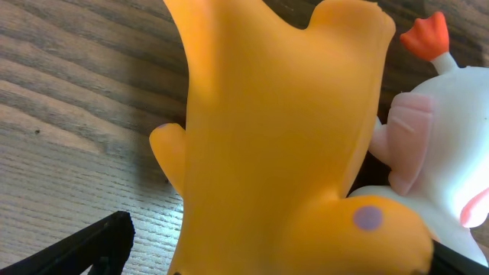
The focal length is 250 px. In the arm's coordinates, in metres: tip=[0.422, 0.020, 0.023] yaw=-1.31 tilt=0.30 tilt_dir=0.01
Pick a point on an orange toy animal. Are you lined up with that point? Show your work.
Orange toy animal: pixel (260, 163)
Where the gripper would land: (243, 225)
Gap right in the picture ≈ 0.004 m
Gap up in the picture ≈ 0.030 m
Picture right, in the arm's axes = (cos(yaw), sin(yaw)) = (cos(-1.31), sin(-1.31)) = (0.258, -0.966)
Picture up, in the arm's axes = (-sin(yaw), cos(yaw)) = (0.966, 0.258)
Move = gap right · picture right + gap up · picture up = 0.004 · (0.258, -0.966) + 0.030 · (0.966, 0.258) = (0.030, 0.004) m
Goal = tip + move = (0.422, 0.020) + (0.030, 0.004) = (0.452, 0.024) m
Length of the move = √(0.030² + 0.004²) = 0.030 m
Lined up (within 0.02 m)? 0.030 ≥ 0.02, so no
